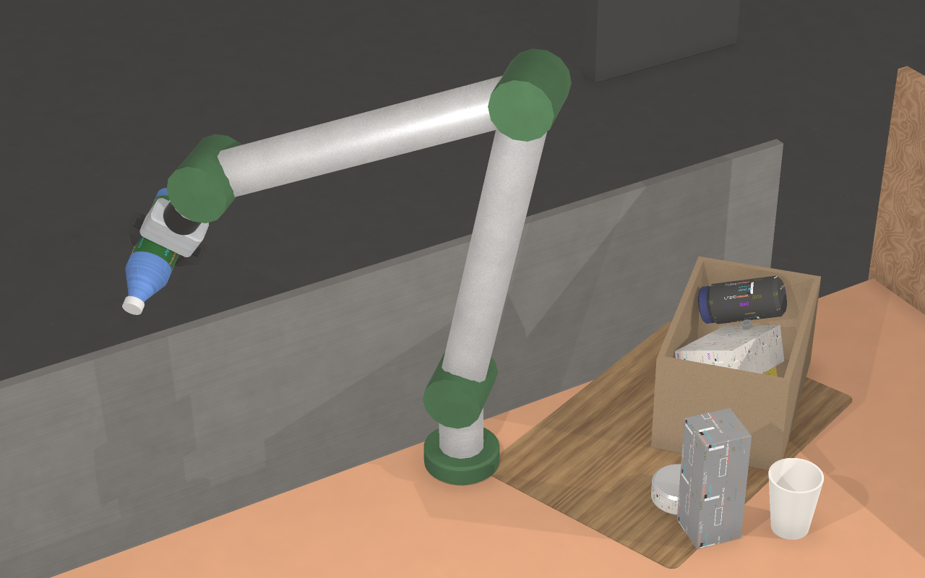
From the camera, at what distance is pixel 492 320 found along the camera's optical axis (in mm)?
2472

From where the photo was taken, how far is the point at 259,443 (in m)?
2.941

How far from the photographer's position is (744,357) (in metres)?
2.658

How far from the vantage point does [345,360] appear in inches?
116.02

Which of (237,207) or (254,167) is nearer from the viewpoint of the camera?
(254,167)

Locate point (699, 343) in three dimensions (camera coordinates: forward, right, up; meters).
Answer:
(2.711, 0.373, -0.086)

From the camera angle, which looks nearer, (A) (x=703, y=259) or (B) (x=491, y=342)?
(B) (x=491, y=342)

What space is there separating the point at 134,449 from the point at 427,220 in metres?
2.103

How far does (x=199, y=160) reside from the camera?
7.743 ft

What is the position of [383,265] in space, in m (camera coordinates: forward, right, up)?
(2.899, -0.133, 0.039)

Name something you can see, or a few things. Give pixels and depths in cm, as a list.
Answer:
- cup (793, 496): 245.2 cm

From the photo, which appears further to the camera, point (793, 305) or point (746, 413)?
point (793, 305)

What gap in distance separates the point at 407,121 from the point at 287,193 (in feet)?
8.839

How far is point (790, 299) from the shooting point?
2.806 meters

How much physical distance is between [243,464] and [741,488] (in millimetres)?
912

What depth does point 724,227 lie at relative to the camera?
326.6 centimetres

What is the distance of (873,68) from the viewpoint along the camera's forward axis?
5.566 metres

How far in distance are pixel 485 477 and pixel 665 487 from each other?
0.275 meters
